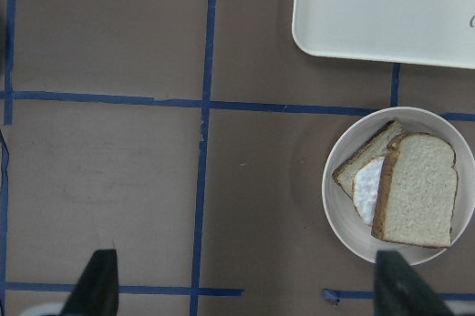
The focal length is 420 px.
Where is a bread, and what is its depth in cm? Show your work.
Position in the image: (418, 189)
Edges: (410, 243), (425, 134)
Size in the image = sqrt((425 - 410)**2 + (243 - 134)**2) = 110 px
True size ~ 13.2 cm
Depth = focal length * true size / size in the image = 420 * 13.2 / 110 = 50.4 cm
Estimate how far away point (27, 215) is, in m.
0.524
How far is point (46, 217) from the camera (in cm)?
52.5
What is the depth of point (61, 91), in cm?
52.0
